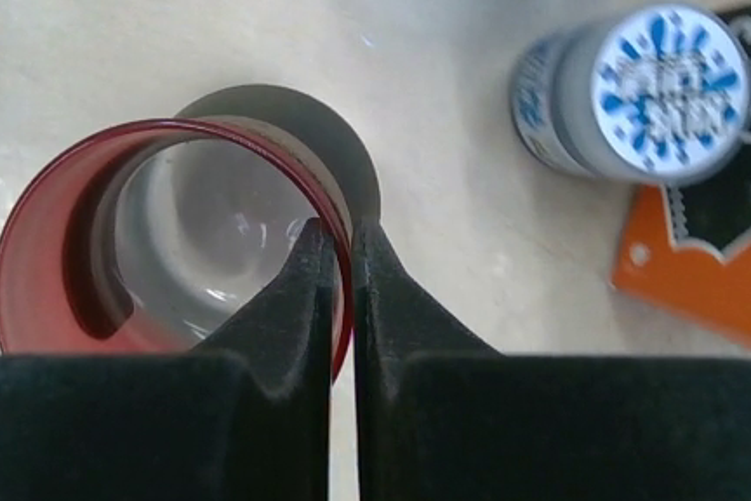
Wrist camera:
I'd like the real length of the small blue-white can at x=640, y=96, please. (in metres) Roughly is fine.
~0.09 metres
